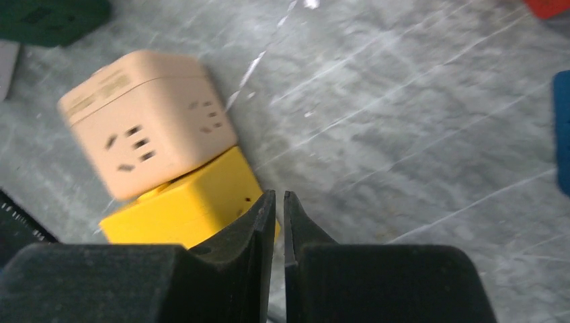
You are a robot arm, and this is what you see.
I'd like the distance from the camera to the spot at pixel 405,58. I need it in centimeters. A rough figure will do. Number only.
15
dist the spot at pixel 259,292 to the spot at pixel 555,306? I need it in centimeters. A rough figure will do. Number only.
17
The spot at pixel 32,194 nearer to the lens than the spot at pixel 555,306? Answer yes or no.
no
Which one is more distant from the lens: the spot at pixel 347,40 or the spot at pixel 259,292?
spot at pixel 347,40
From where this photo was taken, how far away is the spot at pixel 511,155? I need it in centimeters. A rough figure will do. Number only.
15
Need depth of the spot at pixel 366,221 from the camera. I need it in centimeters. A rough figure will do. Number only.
17
